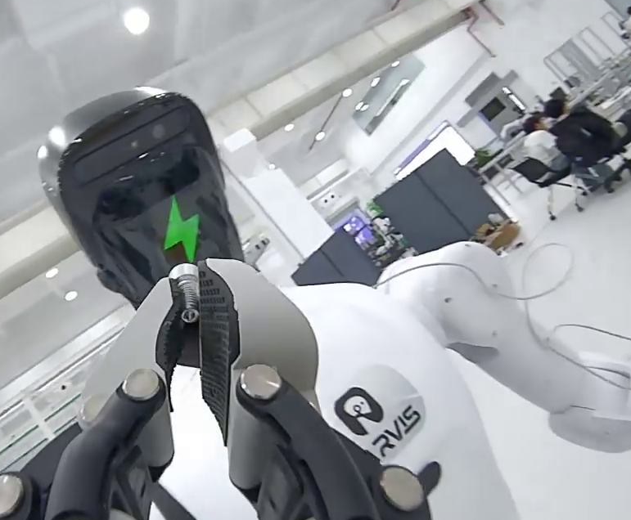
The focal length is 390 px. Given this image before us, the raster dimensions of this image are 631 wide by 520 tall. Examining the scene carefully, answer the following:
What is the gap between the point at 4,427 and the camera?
4.66 meters

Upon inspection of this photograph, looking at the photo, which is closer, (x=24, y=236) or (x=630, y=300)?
(x=630, y=300)

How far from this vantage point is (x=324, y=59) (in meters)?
5.70

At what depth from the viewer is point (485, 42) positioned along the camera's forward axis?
684.6 centimetres

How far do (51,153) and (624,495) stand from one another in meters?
1.90

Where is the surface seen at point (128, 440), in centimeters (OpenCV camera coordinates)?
(-3.7, 3.6, 6.9)

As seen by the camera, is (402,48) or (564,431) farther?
(402,48)

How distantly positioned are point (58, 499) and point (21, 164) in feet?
14.88

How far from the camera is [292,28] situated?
499.2cm

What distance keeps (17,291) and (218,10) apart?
3.86 metres

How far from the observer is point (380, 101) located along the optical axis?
7.03 m

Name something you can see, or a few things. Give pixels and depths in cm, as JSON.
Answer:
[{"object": "small silver screw", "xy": [185, 284], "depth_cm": 12.1}]

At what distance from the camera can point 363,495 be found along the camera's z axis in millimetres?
66

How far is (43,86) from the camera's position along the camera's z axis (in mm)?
3082

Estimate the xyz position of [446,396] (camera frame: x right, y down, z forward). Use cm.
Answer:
(9.9, 10.9, 32.5)

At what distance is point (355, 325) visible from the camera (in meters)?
0.36

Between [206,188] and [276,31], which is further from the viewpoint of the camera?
[276,31]

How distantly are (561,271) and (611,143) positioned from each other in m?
1.11
